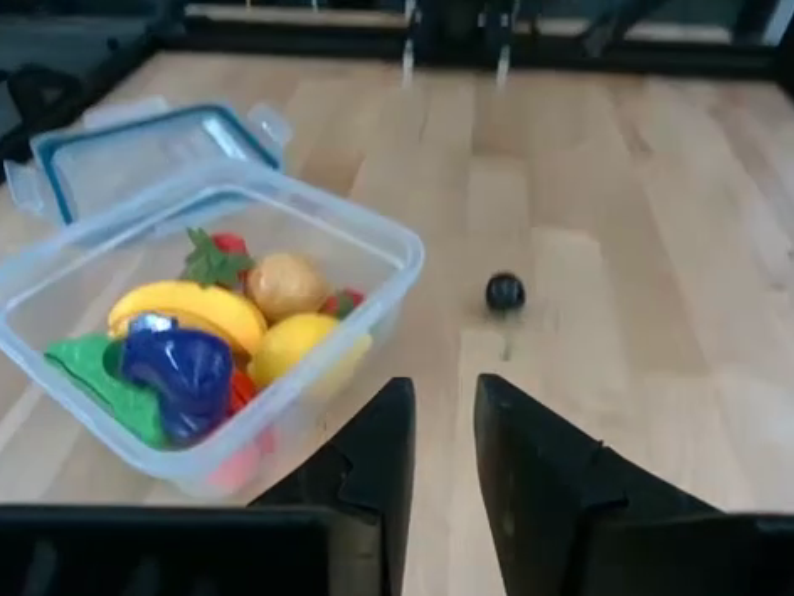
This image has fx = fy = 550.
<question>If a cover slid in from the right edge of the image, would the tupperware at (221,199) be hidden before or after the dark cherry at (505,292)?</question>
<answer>after</answer>
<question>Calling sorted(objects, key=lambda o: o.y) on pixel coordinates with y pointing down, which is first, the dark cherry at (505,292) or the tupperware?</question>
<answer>the tupperware</answer>
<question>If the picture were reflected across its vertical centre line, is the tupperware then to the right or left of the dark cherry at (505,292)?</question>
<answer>right</answer>
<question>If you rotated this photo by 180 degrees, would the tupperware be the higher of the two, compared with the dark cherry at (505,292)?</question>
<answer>no</answer>
